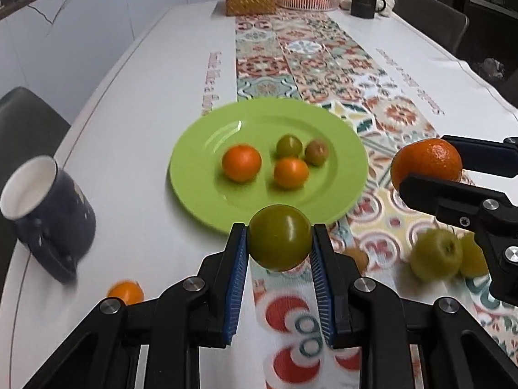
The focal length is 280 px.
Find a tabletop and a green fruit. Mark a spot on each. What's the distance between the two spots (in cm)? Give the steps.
Tabletop: pixel (135, 106), depth: about 42.2 cm
Green fruit: pixel (280, 237), depth: about 10.7 cm
Difference in the image plane: about 26.8 cm
Depth difference = 42.2 - 10.7 = 31.5 cm
Total distance = sqrt(difference in the image plane^2 + depth difference^2) = sqrt(26.8^2 + 31.5^2) = 41.4 cm
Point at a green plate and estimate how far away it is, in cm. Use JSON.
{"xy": [199, 179], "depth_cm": 29.1}
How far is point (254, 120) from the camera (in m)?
0.369
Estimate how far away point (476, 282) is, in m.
0.209
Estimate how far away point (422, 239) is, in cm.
21.0
